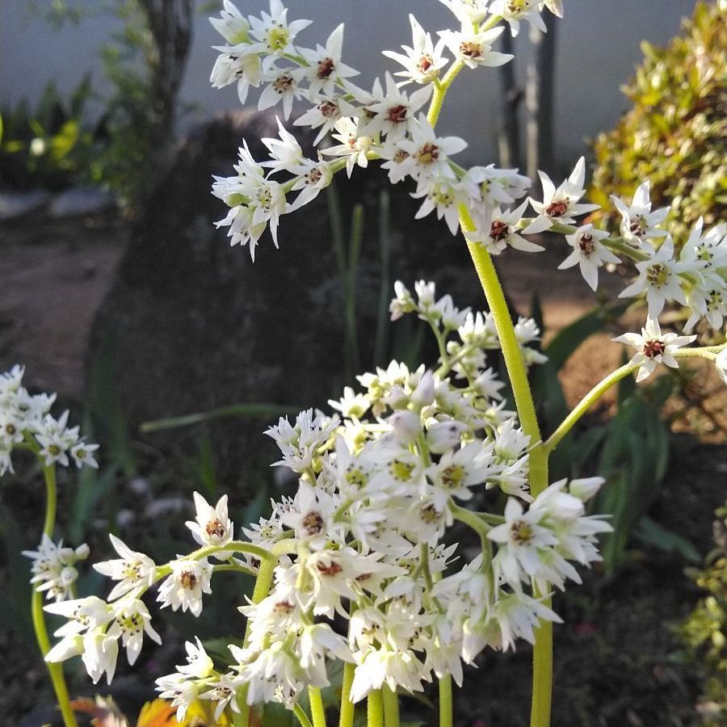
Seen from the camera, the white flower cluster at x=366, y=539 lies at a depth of 0.23 meters.
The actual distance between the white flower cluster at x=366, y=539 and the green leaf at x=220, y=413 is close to 0.34 meters.
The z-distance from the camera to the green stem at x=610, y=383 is 0.27 meters.
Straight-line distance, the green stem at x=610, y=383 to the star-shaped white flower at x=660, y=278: 0.03 meters.
